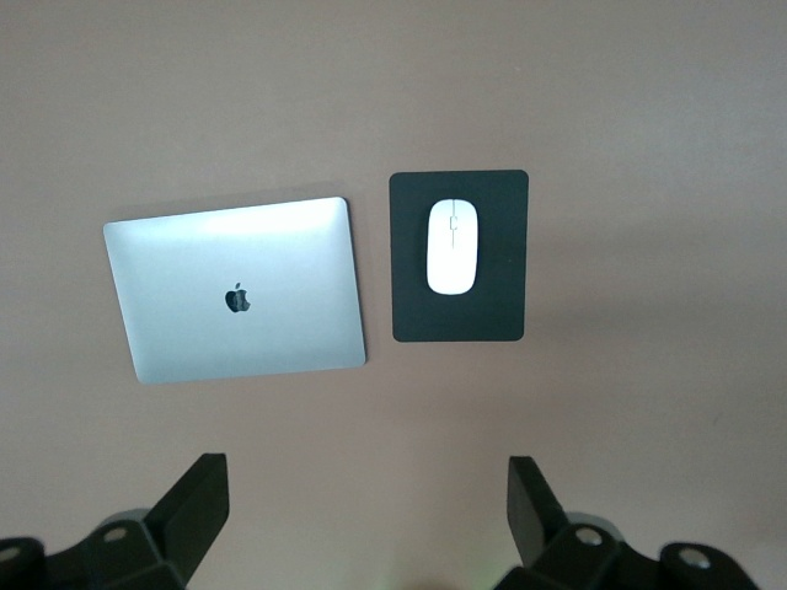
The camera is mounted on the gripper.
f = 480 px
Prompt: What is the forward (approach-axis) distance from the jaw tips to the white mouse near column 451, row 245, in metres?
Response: 0.400 m.

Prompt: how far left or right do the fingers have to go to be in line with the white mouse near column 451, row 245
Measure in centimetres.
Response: Right by 7.3 cm.

